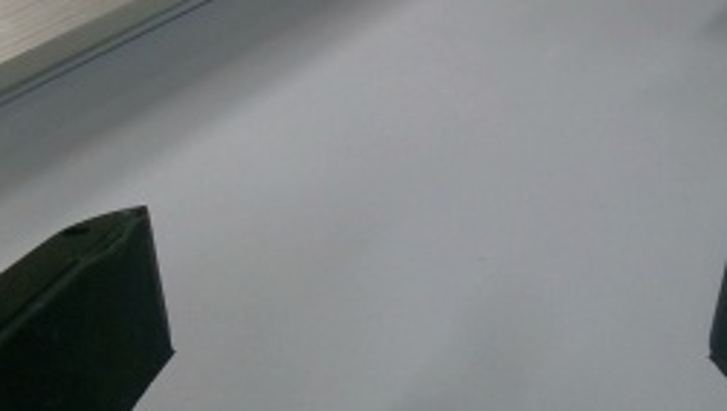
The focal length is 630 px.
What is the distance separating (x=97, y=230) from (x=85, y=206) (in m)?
0.13

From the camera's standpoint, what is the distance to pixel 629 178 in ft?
0.69

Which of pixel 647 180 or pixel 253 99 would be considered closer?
pixel 647 180

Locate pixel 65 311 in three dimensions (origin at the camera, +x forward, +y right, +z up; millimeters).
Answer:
(74, -35, -12)

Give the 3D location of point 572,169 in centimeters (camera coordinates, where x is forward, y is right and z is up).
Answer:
(21.4, 7.2, 1.2)

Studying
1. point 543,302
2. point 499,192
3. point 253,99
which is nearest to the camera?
point 543,302

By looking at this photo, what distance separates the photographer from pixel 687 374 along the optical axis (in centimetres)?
16.1

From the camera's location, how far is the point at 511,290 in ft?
0.59

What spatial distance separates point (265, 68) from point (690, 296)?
173mm

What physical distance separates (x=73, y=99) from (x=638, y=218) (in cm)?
20.4

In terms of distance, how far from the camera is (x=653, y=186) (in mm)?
208

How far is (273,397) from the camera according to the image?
0.521 feet

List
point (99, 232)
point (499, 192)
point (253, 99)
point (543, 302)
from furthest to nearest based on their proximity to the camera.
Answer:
point (253, 99) > point (499, 192) > point (543, 302) > point (99, 232)

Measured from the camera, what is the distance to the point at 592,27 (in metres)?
0.27

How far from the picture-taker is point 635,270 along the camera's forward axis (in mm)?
185

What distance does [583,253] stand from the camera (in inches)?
7.44

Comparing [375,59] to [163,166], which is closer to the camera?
[163,166]

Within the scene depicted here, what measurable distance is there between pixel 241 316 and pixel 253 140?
73 mm

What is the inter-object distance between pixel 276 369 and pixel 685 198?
0.14m

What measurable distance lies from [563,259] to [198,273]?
109mm

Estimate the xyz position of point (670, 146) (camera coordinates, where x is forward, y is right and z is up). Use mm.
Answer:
(221, 110, 21)

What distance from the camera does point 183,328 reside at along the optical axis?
0.568 feet

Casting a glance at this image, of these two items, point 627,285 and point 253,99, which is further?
point 253,99
